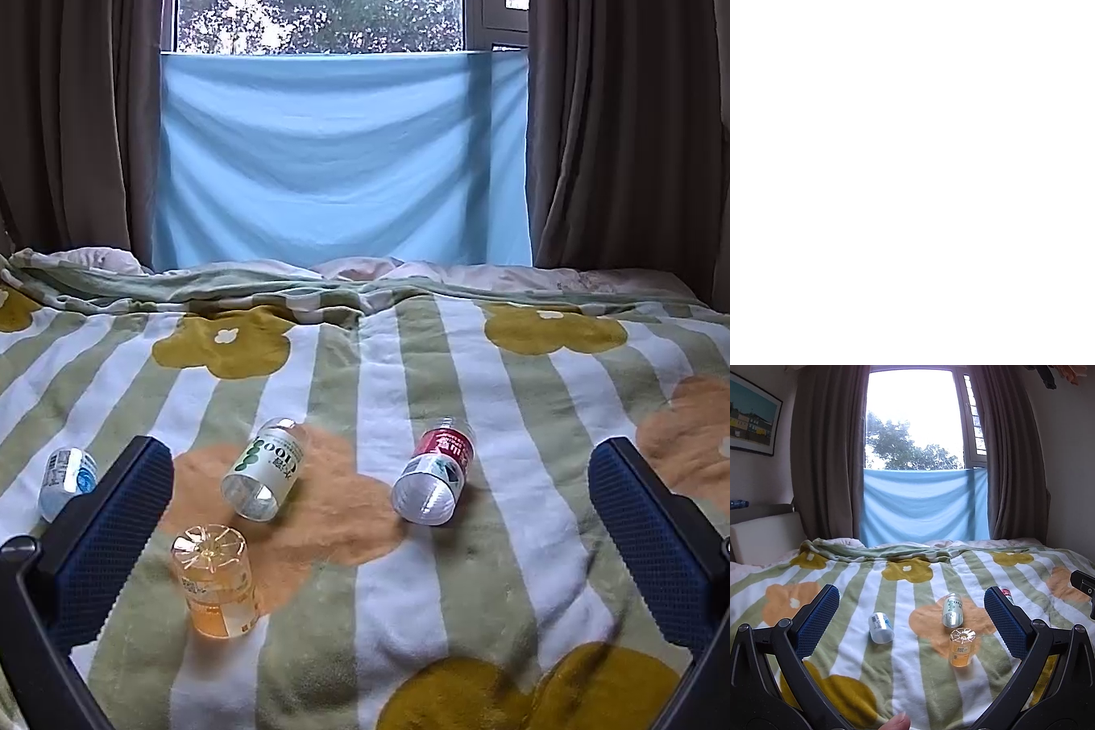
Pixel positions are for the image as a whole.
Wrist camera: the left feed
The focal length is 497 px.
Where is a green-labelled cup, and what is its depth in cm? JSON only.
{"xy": [266, 469], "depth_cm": 45.6}
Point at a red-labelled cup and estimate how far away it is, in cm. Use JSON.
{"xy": [436, 473], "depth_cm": 43.1}
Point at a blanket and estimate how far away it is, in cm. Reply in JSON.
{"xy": [458, 598], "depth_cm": 34.8}
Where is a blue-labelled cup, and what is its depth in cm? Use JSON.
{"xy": [68, 481], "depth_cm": 40.4}
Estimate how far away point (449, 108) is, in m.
1.28
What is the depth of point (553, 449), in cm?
54.7
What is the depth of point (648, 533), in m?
0.08
